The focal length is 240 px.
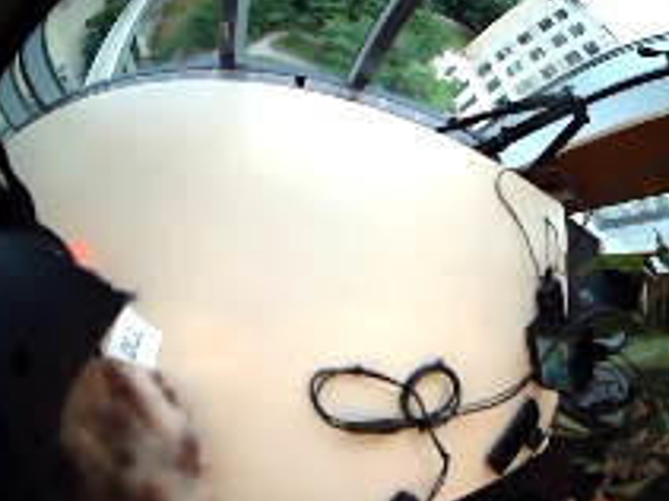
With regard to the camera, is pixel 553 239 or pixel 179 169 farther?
pixel 553 239

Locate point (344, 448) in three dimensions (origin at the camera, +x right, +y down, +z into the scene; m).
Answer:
(0.003, 0.216, 0.208)

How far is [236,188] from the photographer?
0.771ft

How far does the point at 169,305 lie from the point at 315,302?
5.63 inches

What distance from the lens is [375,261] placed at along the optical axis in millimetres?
253

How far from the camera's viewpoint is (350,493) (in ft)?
0.643

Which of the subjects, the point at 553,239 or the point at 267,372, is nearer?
the point at 267,372

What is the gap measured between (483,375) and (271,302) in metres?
0.293

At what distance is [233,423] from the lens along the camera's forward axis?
7.59 inches

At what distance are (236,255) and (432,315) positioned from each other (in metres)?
0.223

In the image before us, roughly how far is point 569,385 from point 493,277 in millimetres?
223

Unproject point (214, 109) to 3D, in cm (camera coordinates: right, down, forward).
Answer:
(-14.0, -16.3, 24.2)

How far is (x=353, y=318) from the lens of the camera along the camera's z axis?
238mm

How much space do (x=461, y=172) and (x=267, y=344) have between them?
324 millimetres

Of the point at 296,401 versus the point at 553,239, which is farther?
the point at 553,239

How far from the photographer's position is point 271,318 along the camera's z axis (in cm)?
22.2

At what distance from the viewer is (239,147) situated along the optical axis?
0.795ft

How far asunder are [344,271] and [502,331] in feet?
0.818

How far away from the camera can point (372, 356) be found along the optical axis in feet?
0.771

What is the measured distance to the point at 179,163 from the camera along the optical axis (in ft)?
0.739

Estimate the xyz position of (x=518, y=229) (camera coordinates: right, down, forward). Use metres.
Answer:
(0.290, -0.043, 0.316)
